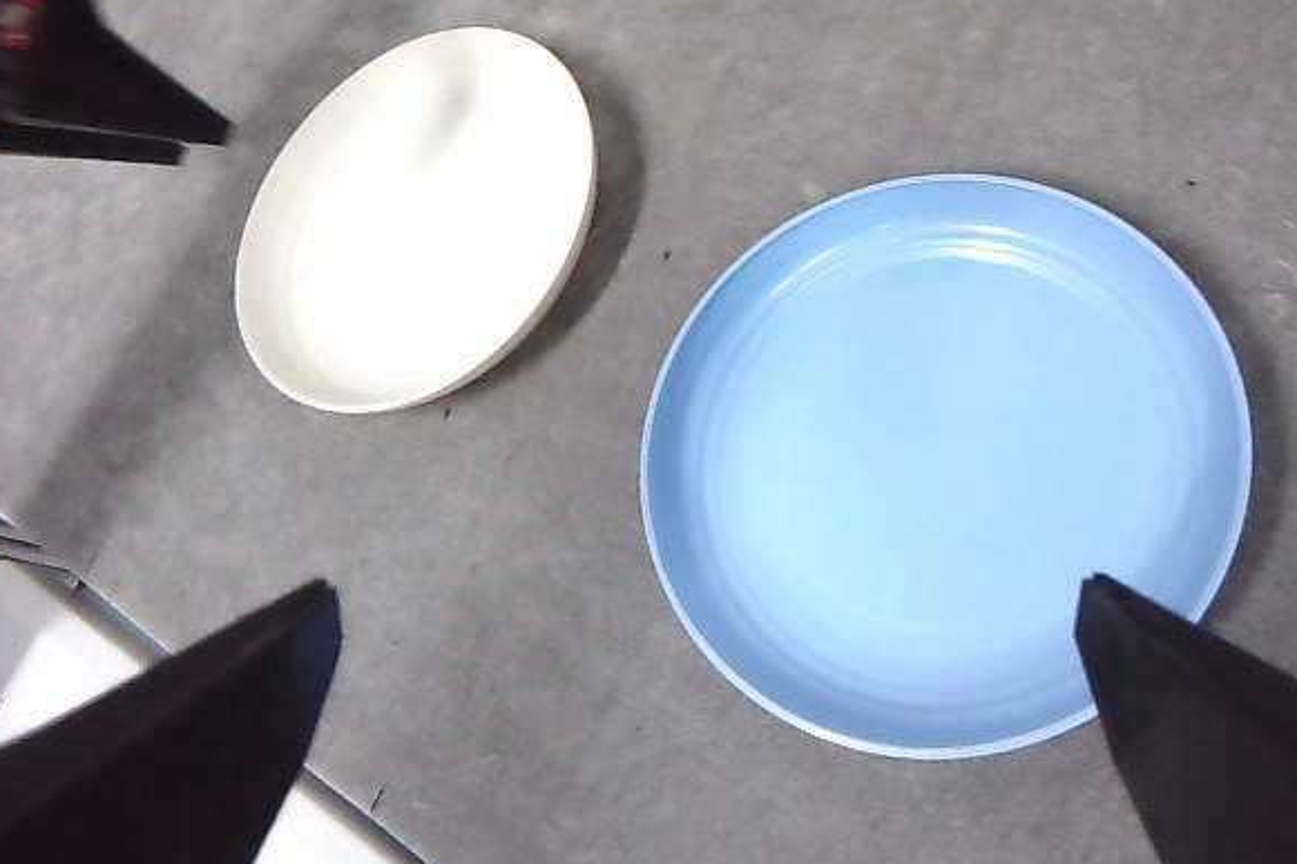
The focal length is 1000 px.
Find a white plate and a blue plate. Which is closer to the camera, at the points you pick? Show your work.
White plate: at (411, 217), depth ≈ 50.1 cm
Blue plate: at (945, 461), depth ≈ 34.9 cm
Compare the depths: 34.9 < 50.1
Answer: blue plate
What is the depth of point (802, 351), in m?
0.381
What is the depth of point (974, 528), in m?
0.338
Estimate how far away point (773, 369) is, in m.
0.382
